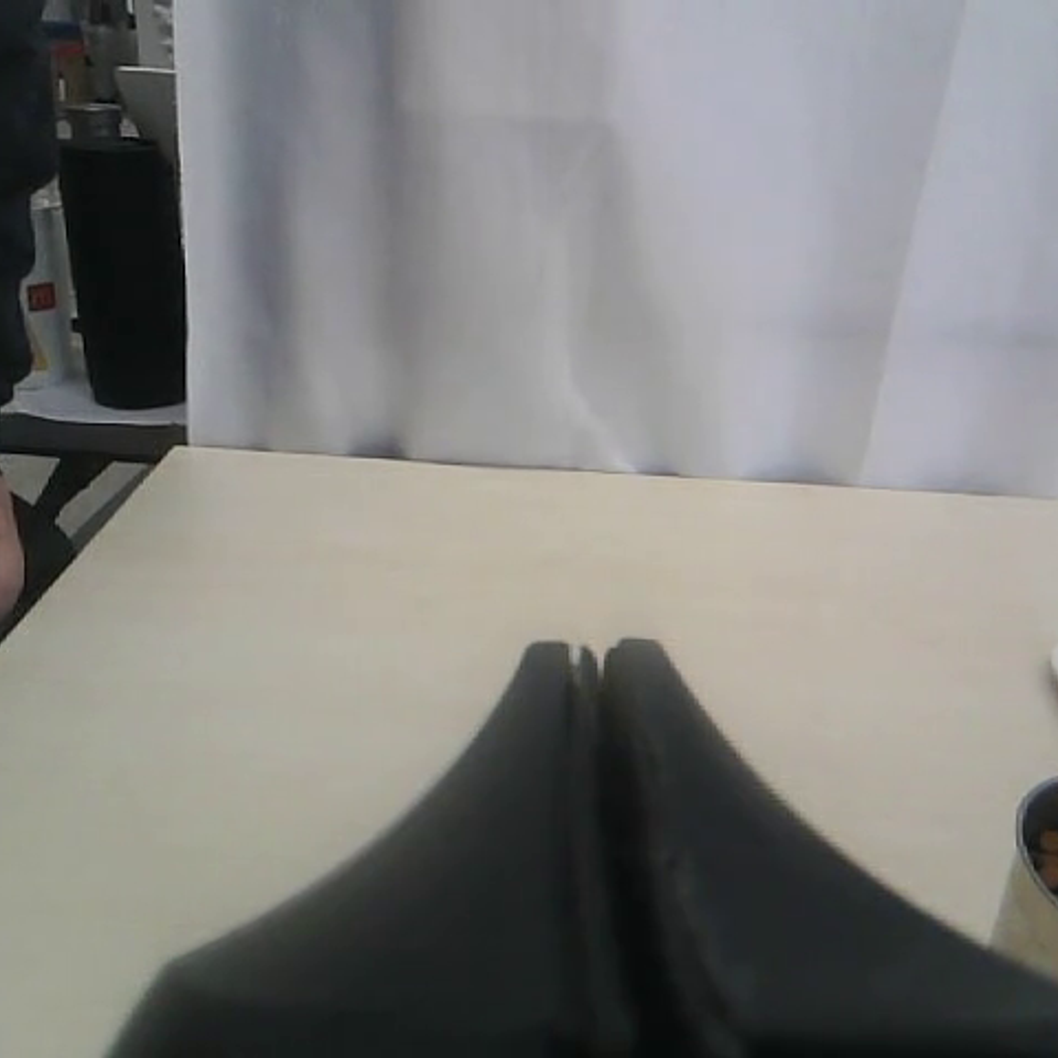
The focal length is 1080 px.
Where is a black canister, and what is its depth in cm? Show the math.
Position in the image: (117, 181)
Edge pixels: (115, 139), (134, 408)
Span in the image = √((134 - 115)² + (408 - 139)²) = 270 px
Real span ≈ 20.1 cm
Depth = focal length × real span / span in the image = 1080 × 20.1 / 270 = 80.4 cm
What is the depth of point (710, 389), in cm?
66.6
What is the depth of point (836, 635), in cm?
53.3
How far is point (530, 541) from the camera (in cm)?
60.2
